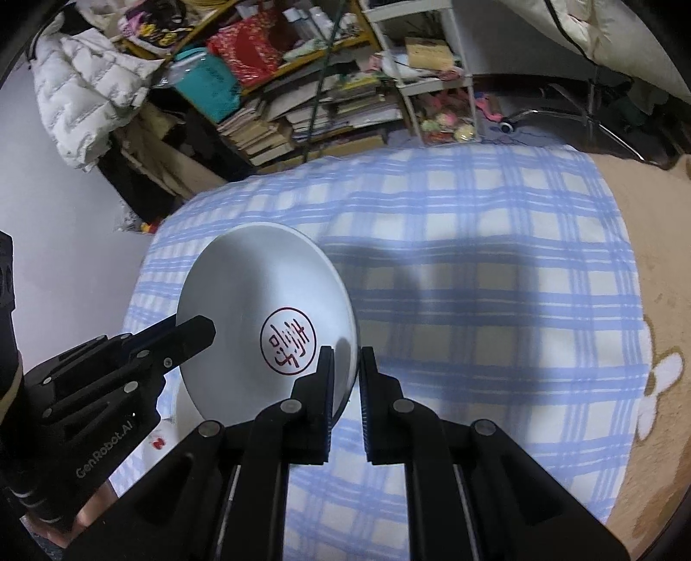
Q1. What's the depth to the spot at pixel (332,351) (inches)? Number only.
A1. 4.6

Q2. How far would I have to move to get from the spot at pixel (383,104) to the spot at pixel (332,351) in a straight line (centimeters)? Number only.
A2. 93.6

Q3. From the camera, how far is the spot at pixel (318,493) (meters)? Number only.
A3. 0.186

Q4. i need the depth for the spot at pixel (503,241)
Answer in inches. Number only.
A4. 7.5

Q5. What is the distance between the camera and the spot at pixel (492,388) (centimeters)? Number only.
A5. 15.9

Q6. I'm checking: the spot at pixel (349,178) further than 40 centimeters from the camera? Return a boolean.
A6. False

